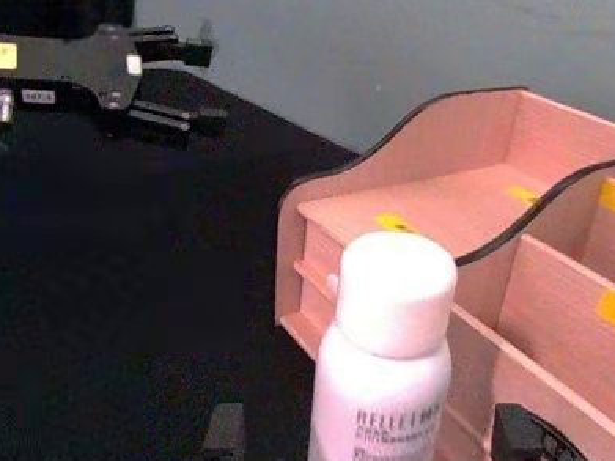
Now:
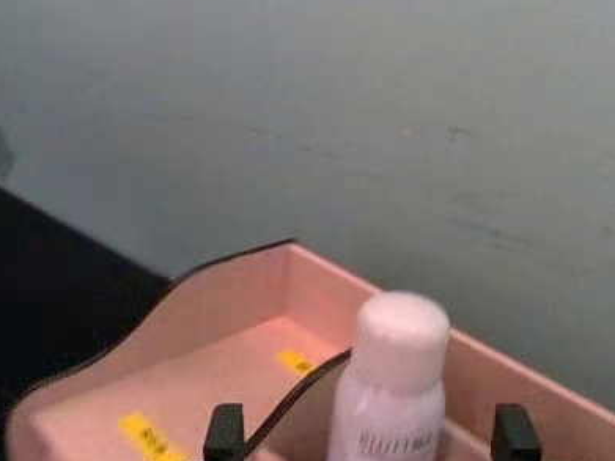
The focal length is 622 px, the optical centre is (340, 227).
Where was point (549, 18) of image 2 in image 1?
out of view
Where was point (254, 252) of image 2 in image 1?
[489, 91]
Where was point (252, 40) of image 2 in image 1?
out of view
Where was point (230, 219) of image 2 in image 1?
[436, 91]
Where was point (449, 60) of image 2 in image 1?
out of view
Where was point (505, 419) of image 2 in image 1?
on the gripper
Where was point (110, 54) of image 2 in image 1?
out of view
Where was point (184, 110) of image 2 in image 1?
out of view
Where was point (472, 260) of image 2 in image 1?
out of view
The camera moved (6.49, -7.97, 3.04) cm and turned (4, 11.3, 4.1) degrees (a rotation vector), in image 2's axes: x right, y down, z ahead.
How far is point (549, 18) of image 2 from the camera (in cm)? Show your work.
Same point in image 1: out of view, so can't triangulate
Depth ~ 34.4 cm
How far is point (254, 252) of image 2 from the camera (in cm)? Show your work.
Same point in image 1: (489, 91)
Lens distortion: small
With the camera's turn undone = (489, 91) rotated by (-4, -11.3, -4.1) degrees = (354, 133)
Disparity in y = 133 - 252 = -119 px
Pixels from centre = 133 - 227 = -94 px
Depth = (focal length * move down - pixels from centre * move ahead) / disparity = (622 * (-7.97) - (-94) * 3.04) / (-119) = (-4957.34 - (-285.76)) / (-119) = -4671.58 / (-119) = 39.3 cm
